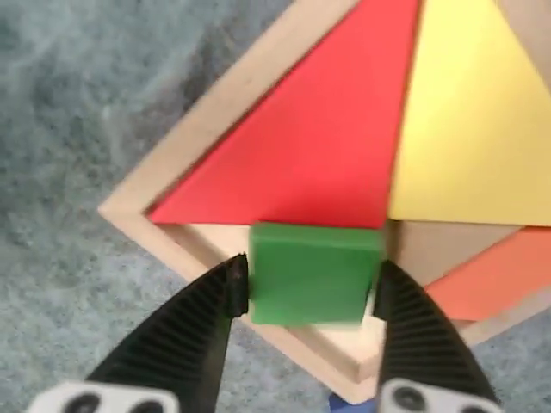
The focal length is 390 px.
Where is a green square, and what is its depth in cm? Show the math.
Position in the image: (310, 274)
Edge pixels: (248, 273), (376, 280)
Size in the image = sqrt((376 - 248)^2 + (280 - 273)^2) = 128 px
Real size: about 3.9 cm
Depth = focal length * real size / size in the image = 390 * 3.9 / 128 = 11.9 cm
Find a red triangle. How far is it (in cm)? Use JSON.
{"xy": [310, 145], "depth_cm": 10.7}
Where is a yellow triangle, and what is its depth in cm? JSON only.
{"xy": [456, 128], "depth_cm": 10.3}
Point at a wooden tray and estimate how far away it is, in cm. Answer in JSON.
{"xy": [222, 99], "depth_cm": 10.4}
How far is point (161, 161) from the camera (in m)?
0.114
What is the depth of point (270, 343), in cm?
15.8
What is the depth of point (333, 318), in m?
0.127
